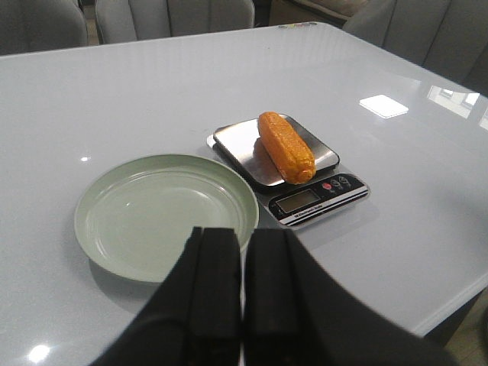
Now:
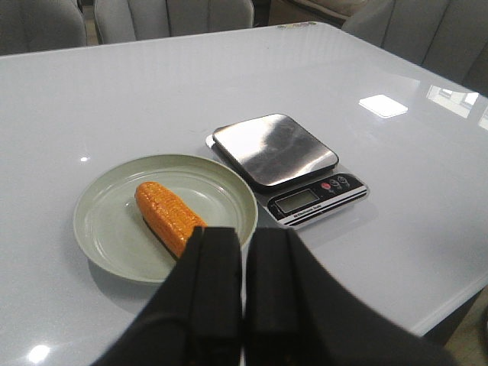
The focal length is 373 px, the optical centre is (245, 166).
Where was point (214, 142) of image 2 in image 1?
[215, 142]
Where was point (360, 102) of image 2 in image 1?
[361, 102]
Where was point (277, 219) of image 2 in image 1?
[278, 219]
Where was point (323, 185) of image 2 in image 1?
[324, 185]
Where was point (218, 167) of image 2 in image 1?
[218, 167]
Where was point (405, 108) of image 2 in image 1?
[406, 109]
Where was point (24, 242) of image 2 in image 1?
[24, 242]
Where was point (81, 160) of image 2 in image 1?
[81, 159]
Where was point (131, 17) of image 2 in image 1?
[132, 17]
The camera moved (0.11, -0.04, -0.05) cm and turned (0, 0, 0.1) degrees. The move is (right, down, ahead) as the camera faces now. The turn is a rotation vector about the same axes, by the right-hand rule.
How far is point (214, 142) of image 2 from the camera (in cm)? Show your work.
Match in image 1: (215, 142)
Lens distortion: small
Without the rotation = (215, 142) rotated by (0, 0, -0.1) degrees = (215, 142)
Parallax in x = 215 - 214 = 1 px, too small to triangulate
Estimated depth ~ 51.7 cm
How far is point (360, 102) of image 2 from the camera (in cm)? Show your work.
Match in image 1: (361, 102)
Lens distortion: small
Without the rotation = (361, 102) rotated by (0, 0, -0.1) degrees = (361, 102)
Parallax in x = 361 - 360 = 1 px, too small to triangulate
Estimated depth ~ 73.3 cm
